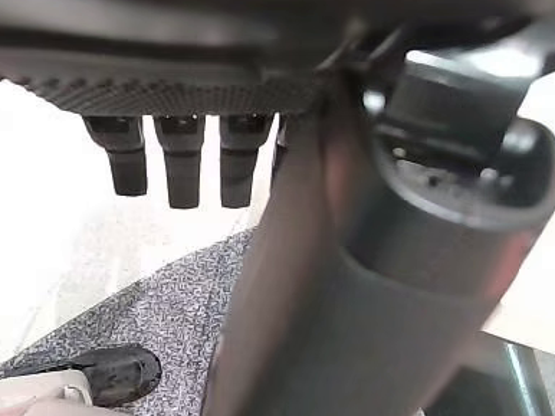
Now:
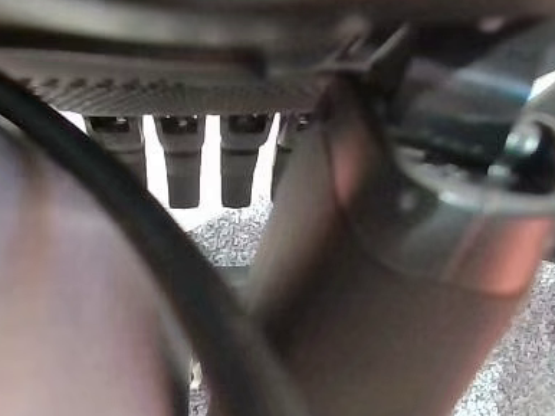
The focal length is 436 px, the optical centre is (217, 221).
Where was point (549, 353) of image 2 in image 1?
hidden
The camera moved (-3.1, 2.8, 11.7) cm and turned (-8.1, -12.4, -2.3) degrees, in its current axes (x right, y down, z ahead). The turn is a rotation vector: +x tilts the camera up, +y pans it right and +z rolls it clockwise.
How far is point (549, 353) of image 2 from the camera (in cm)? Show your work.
Same point in image 1: hidden, so can't triangulate
Estimated depth ≈ 52.2 cm
